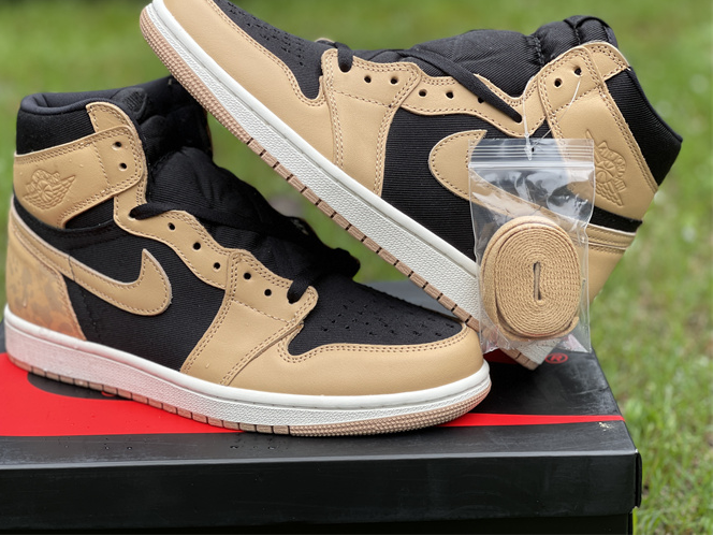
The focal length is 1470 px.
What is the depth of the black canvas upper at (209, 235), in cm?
78.2
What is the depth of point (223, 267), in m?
0.728
